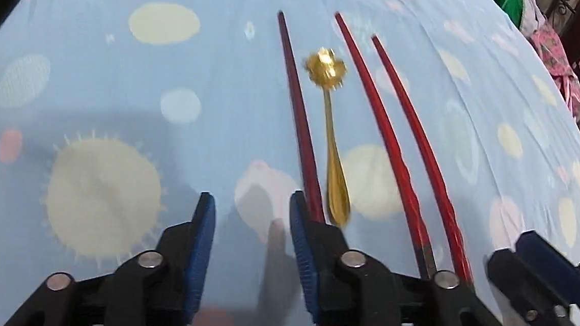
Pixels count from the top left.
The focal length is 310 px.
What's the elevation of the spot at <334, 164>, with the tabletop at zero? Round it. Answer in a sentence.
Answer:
Its height is 0.00 meters.
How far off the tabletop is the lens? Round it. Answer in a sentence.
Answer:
The camera is at 0.14 meters.
